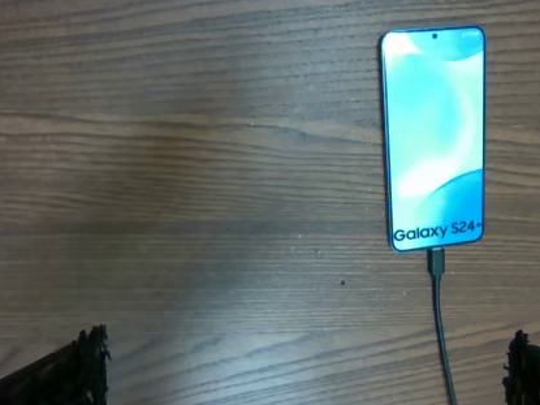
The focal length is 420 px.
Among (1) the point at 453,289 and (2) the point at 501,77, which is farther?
(1) the point at 453,289

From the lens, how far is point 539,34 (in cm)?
29.2

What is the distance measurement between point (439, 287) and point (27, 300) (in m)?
0.307

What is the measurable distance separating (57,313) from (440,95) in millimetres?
314

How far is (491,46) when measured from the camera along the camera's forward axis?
0.292 m

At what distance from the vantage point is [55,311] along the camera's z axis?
1.035 feet

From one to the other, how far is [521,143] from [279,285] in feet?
0.706

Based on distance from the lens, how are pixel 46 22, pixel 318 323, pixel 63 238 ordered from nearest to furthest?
pixel 46 22 < pixel 63 238 < pixel 318 323

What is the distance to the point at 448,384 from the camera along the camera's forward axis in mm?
348

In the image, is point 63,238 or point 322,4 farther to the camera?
point 63,238

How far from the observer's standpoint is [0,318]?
31.5 cm

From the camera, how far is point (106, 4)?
27.7 cm

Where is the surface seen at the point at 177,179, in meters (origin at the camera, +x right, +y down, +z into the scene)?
(-0.063, -0.016, 0.301)

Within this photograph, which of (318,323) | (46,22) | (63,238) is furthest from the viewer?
(318,323)

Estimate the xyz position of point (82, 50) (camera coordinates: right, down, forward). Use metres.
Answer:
(-0.118, -0.096, 0.281)

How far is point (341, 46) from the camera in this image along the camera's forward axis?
288 mm

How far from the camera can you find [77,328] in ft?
1.048

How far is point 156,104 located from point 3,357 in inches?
8.47

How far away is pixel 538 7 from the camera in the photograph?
288 millimetres

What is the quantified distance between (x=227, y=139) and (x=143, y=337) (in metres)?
0.160

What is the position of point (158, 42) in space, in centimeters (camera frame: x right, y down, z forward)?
(-7.1, -10.3, 28.2)

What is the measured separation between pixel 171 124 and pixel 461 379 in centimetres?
31.5

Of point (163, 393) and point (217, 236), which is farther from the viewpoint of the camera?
point (163, 393)
